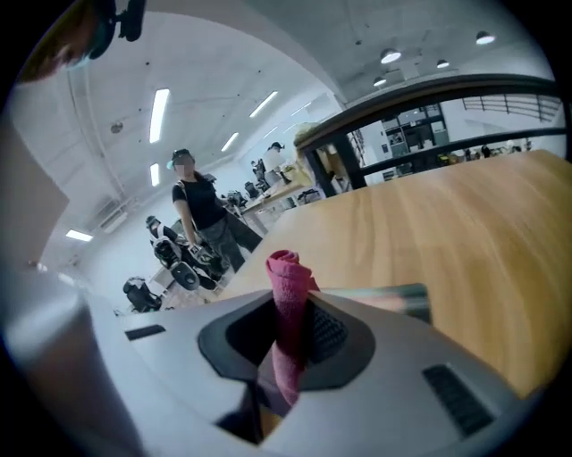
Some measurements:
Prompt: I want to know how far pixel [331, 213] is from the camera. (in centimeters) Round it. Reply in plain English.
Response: Pixel [331, 213] sits 41 centimetres from the camera.

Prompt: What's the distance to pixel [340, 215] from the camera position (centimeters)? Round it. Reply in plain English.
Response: Pixel [340, 215] lies at roughly 37 centimetres from the camera.

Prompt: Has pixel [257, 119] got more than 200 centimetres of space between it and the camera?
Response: Yes.

